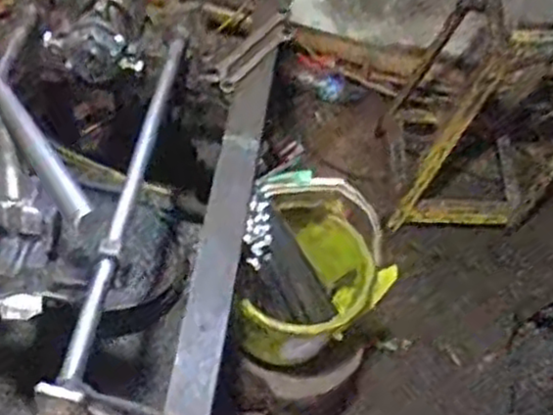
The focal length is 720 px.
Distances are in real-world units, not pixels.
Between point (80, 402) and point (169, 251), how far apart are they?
0.626 m

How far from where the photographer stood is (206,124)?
3.573 feet

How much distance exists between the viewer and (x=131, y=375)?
120.9 centimetres

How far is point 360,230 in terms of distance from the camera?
1.149 meters

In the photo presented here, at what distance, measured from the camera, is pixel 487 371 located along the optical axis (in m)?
1.531

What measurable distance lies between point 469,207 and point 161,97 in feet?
3.418

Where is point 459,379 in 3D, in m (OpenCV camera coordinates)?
(0.385, 0.366, 1.523)

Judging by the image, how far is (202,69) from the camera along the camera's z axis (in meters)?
1.030

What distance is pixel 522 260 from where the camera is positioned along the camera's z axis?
1.785 meters

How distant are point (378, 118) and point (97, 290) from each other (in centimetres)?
144.9

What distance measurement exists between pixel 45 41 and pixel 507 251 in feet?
4.023

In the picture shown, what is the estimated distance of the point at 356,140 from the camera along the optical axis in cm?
202.3

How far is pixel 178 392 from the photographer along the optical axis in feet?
2.438

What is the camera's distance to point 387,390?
4.953 feet

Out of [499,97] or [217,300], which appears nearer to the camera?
[217,300]

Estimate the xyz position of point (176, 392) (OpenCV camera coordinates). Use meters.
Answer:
(-0.107, 0.198, 0.741)

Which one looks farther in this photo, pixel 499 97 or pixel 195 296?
pixel 499 97

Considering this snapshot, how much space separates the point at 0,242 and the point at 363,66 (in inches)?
58.78

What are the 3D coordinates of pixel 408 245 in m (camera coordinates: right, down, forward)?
(0.322, 0.100, 1.818)

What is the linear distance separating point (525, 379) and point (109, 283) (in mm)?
1095
